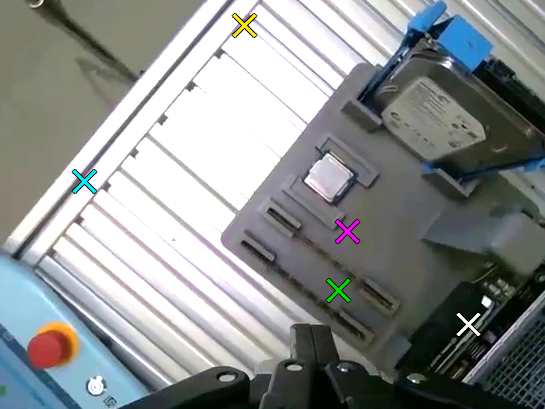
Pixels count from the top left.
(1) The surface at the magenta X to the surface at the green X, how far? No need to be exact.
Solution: 2 in
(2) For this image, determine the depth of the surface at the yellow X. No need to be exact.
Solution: 15 in
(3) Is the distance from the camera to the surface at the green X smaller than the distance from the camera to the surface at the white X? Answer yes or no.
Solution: no
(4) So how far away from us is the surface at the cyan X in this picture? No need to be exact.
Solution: 15 in
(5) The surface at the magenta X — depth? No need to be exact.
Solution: 15 in
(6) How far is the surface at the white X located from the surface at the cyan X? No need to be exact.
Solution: 14 in
